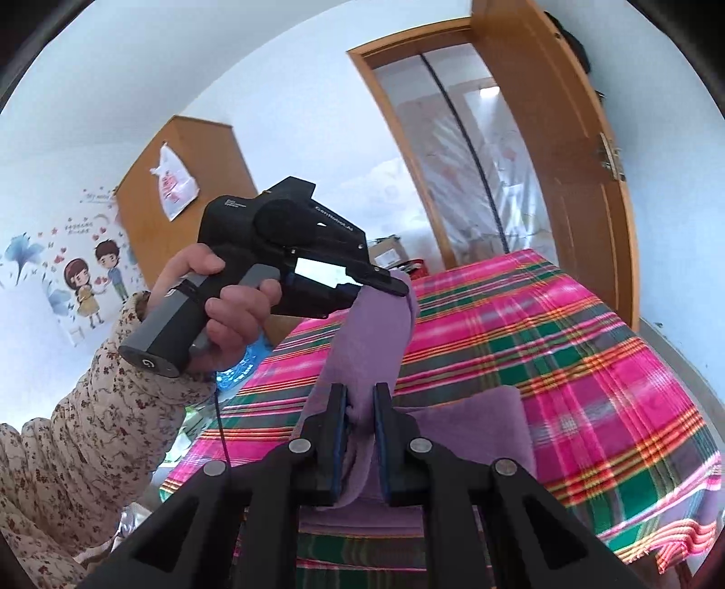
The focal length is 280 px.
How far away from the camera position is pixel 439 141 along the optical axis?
1.493 meters

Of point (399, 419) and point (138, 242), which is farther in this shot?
point (138, 242)

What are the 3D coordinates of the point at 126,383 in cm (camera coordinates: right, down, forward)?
(-16.9, 4.7, 14.5)

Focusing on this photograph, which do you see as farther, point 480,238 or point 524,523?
point 480,238

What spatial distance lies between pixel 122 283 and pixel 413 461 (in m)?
2.016

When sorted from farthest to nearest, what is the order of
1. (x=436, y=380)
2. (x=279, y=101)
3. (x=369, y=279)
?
1. (x=279, y=101)
2. (x=436, y=380)
3. (x=369, y=279)

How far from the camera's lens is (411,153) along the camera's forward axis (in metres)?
1.357

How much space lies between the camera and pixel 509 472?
0.061 m

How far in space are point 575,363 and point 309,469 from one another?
0.334 meters

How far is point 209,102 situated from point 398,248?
1808 millimetres

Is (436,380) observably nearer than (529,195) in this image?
Yes

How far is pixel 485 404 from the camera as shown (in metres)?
0.247

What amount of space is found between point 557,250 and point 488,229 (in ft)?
1.742

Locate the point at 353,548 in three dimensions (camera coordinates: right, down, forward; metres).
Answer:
(-0.006, 0.202, 0.183)

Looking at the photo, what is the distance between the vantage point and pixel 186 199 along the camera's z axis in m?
1.098

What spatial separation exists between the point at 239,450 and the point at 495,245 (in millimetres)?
1857

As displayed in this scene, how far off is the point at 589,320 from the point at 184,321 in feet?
1.534

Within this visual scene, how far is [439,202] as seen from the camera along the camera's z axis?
5.446 feet

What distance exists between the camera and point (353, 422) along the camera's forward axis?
0.118 metres

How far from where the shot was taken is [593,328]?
11.39 inches

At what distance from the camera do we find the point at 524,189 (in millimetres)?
1484

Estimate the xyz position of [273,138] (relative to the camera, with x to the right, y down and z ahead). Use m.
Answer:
(-0.554, -1.158, 1.459)

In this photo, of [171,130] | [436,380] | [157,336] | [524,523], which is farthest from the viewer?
[171,130]
